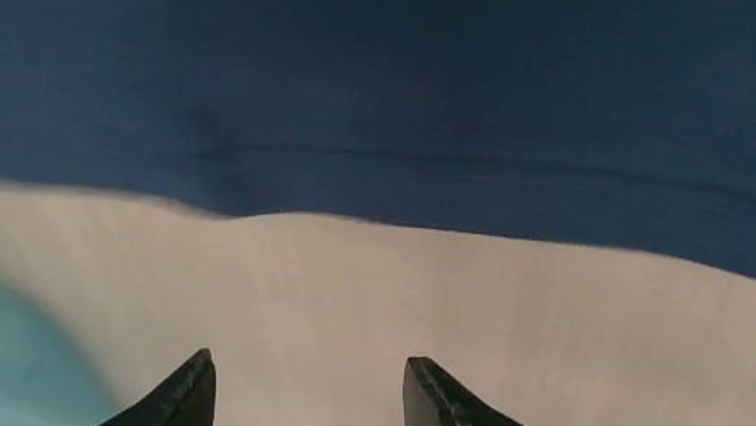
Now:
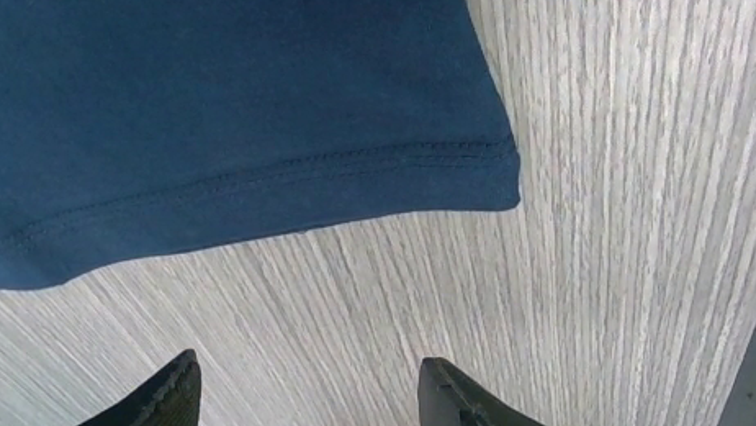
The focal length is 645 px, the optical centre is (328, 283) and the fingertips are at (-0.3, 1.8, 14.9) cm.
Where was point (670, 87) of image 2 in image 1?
out of view
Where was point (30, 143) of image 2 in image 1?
[282, 68]
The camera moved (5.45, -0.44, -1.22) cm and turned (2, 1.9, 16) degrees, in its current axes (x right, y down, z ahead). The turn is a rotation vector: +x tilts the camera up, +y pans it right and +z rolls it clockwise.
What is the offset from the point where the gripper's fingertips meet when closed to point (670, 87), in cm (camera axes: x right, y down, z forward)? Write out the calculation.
In image 1: out of view, so can't triangulate
Estimated depth ≈ 15.0 cm
Right of the camera = (x - centre x) * depth / focal length = (670 - 328) * 15.0 / 645 = 8.0 cm
Down from the camera = (y - centre y) * depth / focal length = (87 - 283) * 15.0 / 645 = -4.6 cm
From the fingertips = (right, down, depth) - fingertips = (8.0, -4.6, 15.0) - (-0.3, 1.8, 14.9) = (8.3, -6.4, 0.1) cm
Between the fingers? no
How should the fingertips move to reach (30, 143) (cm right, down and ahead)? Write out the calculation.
In image 1: (282, 68)
Lens distortion: small
Without the rotation = (282, 68) rotated by (-2, -1.9, -16) degrees = (207, 115)
Shift in x = 207 - 30 = 177 px
Pixels from centre = 207 - 328 = -121 px
Depth = (focal length * move right - pixels from centre * move ahead) / shift = (645 * 5.45 - (-121) * (-1.22)) / 177 = (3515.25 - 147.62) / 177 = 3367.63 / 177 = 19.0 cm
Right of the camera = (x - centre x) * depth / focal length = (30 - 328) * 19.0 / 645 = -8.8 cm
Down from the camera = (y - centre y) * depth / focal length = (143 - 283) * 19.0 / 645 = -4.1 cm
From the fingertips = (right, down, depth) - fingertips = (-8.8, -4.1, 19.0) - (-0.3, 1.8, 14.9) = (-8.5, -5.9, 4.1) cm
Between the fingers? no
